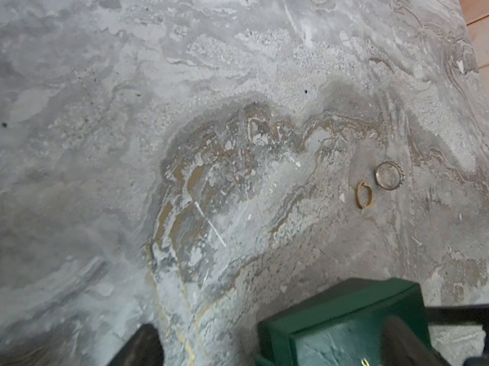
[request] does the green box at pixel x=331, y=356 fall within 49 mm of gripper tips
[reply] No
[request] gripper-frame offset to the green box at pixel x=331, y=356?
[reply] Right by 27 mm, down by 61 mm, forward by 33 mm
